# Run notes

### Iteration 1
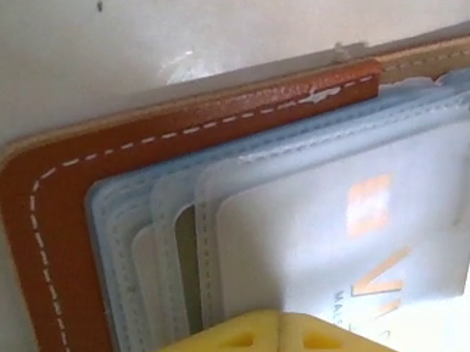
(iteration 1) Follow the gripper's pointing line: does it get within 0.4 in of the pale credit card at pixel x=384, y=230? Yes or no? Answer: no

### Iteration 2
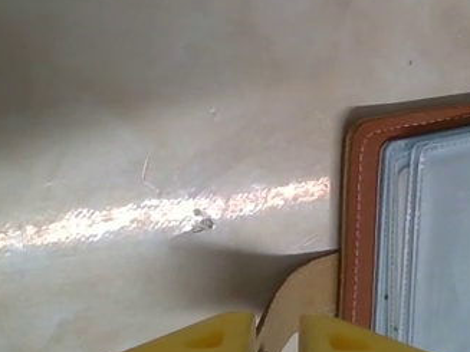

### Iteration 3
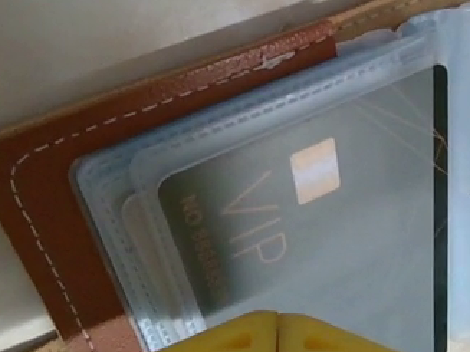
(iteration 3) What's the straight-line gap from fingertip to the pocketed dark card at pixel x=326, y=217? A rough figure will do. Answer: The separation between the fingertips and the pocketed dark card at pixel x=326, y=217 measures 1 in.
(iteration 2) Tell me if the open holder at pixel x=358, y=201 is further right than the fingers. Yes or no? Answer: yes
